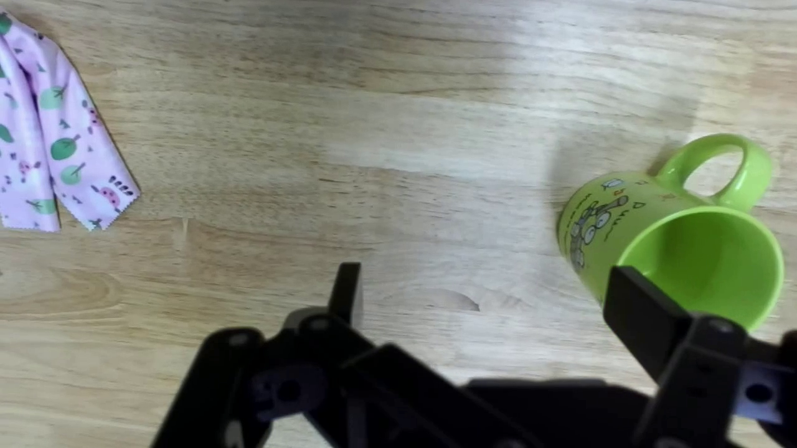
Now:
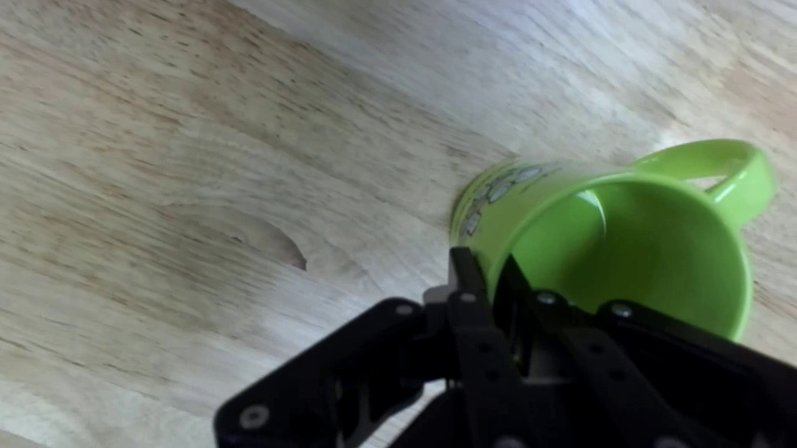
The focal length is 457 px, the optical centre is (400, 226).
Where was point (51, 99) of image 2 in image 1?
[298, 261]
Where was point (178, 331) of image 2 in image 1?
hidden
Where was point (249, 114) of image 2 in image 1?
[414, 229]
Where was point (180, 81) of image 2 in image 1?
[366, 225]
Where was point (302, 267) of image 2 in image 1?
[477, 309]
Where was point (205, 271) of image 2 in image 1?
[417, 330]
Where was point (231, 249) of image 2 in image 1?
[428, 312]
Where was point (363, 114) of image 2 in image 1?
[486, 203]
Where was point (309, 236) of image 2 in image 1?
[475, 289]
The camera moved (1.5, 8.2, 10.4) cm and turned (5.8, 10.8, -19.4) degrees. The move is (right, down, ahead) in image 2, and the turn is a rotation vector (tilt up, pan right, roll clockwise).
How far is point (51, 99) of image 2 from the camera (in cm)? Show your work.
Same point in image 1: (298, 261)
Lens distortion: small
With the camera's turn undone = (298, 261) rotated by (-5.8, -10.8, 19.4) degrees = (188, 257)
Disparity in y = 257 − 99 = 158 px
Pixels from centre = 257 − 226 = 31 px
Depth = (focal length × move down − pixels from centre × move ahead) ÷ disparity = (457 × 8.2 − 31 × 10.4) ÷ 158 = (3747.4 − 322.4) ÷ 158 = 3425 ÷ 158 = 21.7 cm
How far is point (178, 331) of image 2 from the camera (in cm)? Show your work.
Same point in image 1: hidden, so can't triangulate
Depth by eye ≈ 24.2 cm
